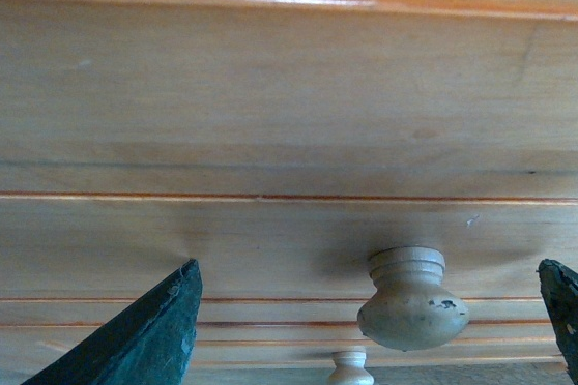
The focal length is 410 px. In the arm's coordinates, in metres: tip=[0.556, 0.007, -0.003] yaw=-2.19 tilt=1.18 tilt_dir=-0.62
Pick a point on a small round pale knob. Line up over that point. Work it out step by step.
Small round pale knob: at (348, 379)
Where the gripper would land: (362, 269)
Gap right in the picture ~ 0.005 m (measured in the arm's xy plane; from this camera angle, the point appears left of the landing spot)
Gap up in the picture ~ 0.003 m
Picture right, in the arm's axes = (cos(yaw), sin(yaw)) = (cos(-2.19), sin(-2.19)) = (-0.580, -0.814)
Picture up, in the arm's axes = (-sin(yaw), cos(yaw)) = (0.814, -0.580)
Move = gap right * picture right + gap up * picture up = 0.005 * (-0.580, -0.814) + 0.003 * (0.814, -0.580) = (0.000, -0.006) m
New position = tip + move = (0.556, 0.007) + (0.000, -0.006) = (0.556, 0.001) m
Length of the move = sqrt(0.000**2 + (-0.006)**2) = 0.006 m
Lined up before the move (within 0.02 m)? 0.006 < 0.02, so yes
